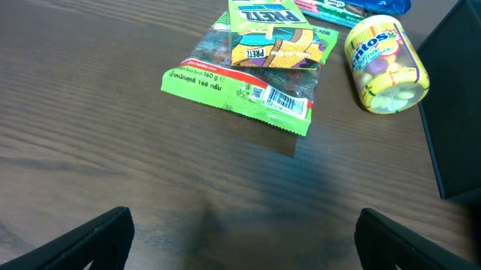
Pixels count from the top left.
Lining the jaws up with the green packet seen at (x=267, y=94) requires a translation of 2.2cm to the right and 1.0cm up.
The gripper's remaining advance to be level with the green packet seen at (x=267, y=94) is 13.8cm.
